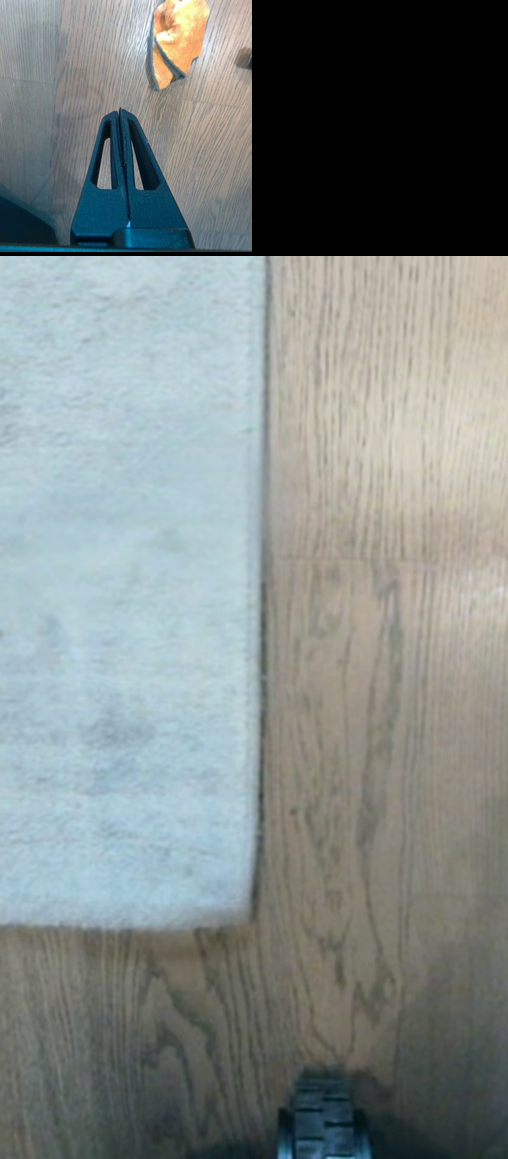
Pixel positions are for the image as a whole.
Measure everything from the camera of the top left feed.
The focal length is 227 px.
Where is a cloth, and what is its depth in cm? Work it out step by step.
Pixel: (176, 42)
Edges: (148, 39), (202, 48)
Apparent size = sqrt((202 - 148)^2 + (48 - 39)^2) = 55 px
Real size ≈ 9.0 cm
Distance = focal length * real size / apparent size = 227 * 9.0 / 55 = 37.1 cm
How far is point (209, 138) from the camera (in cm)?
46.4
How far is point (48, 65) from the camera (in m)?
0.428
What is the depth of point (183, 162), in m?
0.484
